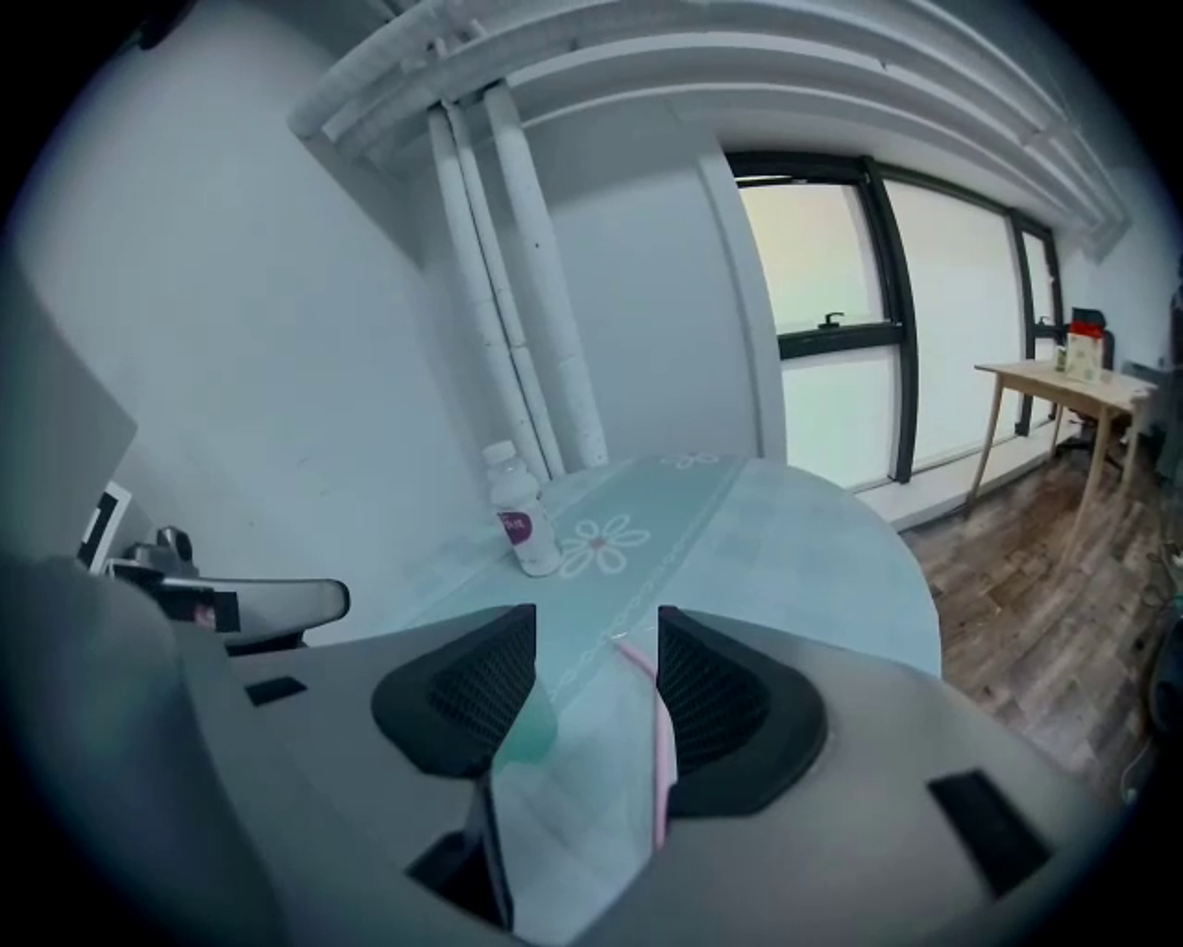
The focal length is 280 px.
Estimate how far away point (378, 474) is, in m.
0.597
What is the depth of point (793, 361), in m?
1.029
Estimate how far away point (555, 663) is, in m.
0.250
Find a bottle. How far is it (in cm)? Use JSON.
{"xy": [514, 494], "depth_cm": 34.3}
